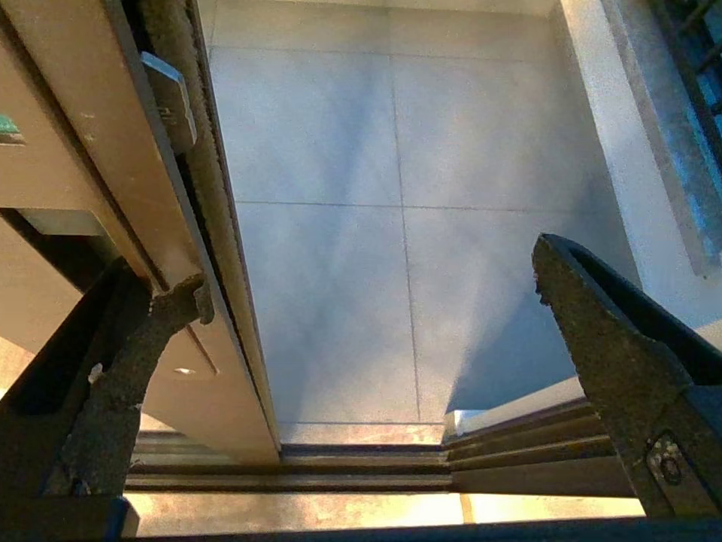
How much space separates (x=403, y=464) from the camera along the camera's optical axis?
112.6 centimetres

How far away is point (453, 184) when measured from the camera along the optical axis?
148.6 cm

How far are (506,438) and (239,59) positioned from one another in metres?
1.38

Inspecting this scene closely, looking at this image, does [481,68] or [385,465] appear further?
[481,68]

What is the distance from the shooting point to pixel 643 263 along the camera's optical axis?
1418 millimetres

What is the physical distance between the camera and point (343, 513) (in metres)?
1.07

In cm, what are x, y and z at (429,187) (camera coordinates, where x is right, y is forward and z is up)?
(20.2, 147.2, 25.0)

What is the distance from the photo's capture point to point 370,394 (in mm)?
1224

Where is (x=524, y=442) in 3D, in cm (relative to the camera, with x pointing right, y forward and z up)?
(26.8, 81.9, -28.1)

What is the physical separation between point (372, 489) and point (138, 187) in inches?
44.19

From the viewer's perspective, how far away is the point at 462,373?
1273 mm

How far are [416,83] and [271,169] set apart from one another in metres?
0.58

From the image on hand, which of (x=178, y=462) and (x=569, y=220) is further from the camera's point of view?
(x=569, y=220)

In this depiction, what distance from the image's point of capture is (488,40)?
1723 mm

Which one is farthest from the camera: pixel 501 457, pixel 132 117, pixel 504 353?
pixel 504 353

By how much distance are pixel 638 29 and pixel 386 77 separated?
2.379 ft

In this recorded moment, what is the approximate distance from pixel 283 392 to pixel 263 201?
1.798ft

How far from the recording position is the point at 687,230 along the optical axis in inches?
49.17

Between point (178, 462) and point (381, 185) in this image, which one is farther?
point (381, 185)

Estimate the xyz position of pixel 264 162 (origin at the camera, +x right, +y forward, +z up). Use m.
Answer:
(-0.289, 1.439, 0.326)

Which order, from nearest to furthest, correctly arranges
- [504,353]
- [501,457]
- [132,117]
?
[132,117] < [501,457] < [504,353]

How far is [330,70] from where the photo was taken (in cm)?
160.1

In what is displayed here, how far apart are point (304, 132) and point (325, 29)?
1.444ft
